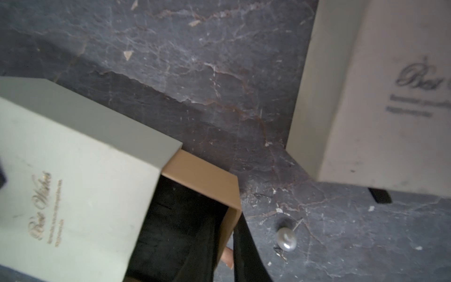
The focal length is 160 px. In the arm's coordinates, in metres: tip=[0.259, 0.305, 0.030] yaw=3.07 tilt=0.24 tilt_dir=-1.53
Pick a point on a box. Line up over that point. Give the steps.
Box: at (370, 130)
Where the gripper would land: (222, 226)
Error right in the image ≈ 0.058 m
Error up in the image ≈ 0.059 m
Image right, in the arm's axes = (cos(yaw), sin(yaw)) = (cos(3.07), sin(3.07)) = (-0.997, 0.072)
Image up, in the arm's axes = (-sin(yaw), cos(yaw)) = (-0.072, -0.997)
Move = error right × image right + error up × image up = 0.058 × (-0.997, 0.072) + 0.059 × (-0.072, -0.997) = (-0.062, -0.055) m
Target = tip + move = (0.259, 0.305) + (-0.062, -0.055) = (0.197, 0.250) m
Distance to move = √((-0.062)² + (-0.055)²) = 0.083 m
Already lined up (within 0.02 m)? 0.083 ≥ 0.02, so no
